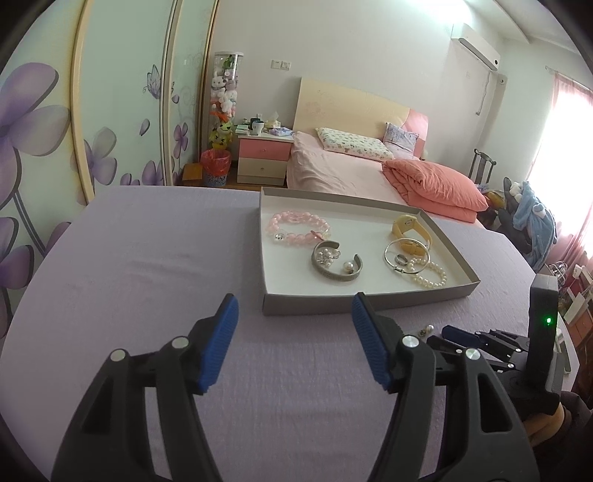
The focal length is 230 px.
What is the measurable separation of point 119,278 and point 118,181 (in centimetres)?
82.8

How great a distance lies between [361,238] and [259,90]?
6.578 feet

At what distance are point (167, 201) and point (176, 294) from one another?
0.197m

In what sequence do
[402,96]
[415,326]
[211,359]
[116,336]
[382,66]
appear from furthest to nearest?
[402,96]
[382,66]
[415,326]
[116,336]
[211,359]

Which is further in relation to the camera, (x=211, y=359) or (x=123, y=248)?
(x=123, y=248)

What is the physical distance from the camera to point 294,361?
0.606 ft

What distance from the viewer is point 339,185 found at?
125.1 cm

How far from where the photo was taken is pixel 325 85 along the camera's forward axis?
5.636 ft

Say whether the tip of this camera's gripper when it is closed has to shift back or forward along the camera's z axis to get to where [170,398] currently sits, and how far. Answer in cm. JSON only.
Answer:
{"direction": "back", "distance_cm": 8.2}

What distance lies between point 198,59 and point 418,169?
1.857 meters

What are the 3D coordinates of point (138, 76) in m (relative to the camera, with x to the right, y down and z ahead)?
(-0.722, -0.762, 0.642)

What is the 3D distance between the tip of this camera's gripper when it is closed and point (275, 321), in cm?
9.6

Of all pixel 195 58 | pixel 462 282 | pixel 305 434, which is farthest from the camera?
pixel 195 58

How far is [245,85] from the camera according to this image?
5.519 feet

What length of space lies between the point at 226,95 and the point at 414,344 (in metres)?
2.049

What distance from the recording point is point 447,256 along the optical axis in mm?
342

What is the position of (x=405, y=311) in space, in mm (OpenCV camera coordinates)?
(136, 86, 249)

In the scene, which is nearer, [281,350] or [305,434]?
[305,434]

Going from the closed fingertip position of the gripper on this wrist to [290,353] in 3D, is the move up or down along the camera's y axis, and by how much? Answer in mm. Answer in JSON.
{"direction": "down", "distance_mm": 67}

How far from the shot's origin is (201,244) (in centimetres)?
27.6

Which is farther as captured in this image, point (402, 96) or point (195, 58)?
point (402, 96)

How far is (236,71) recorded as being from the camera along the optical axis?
57.75 inches

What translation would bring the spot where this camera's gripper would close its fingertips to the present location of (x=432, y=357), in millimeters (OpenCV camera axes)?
(49, 7, -68)

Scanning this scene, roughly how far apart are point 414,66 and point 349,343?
2.690 m

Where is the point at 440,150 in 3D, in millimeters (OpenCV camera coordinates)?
(1817, -1150, 2264)

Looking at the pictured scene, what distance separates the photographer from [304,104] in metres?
1.813

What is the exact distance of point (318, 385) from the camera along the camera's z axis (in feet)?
0.555
